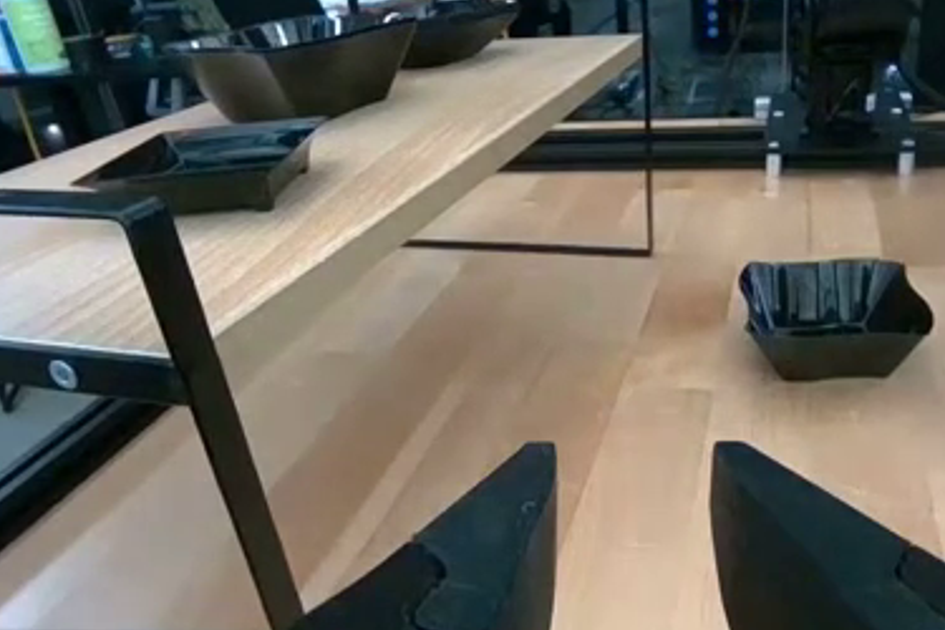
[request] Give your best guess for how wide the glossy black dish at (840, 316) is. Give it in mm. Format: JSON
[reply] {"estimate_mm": 87}
